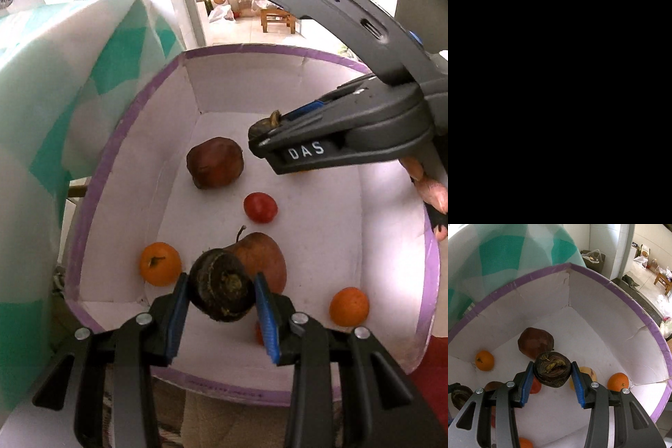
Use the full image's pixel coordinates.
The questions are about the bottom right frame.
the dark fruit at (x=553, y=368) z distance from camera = 102 mm.
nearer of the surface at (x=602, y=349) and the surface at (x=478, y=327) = The surface at (x=478, y=327).
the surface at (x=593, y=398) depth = 66 mm.
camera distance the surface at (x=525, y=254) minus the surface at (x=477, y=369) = -88 mm.
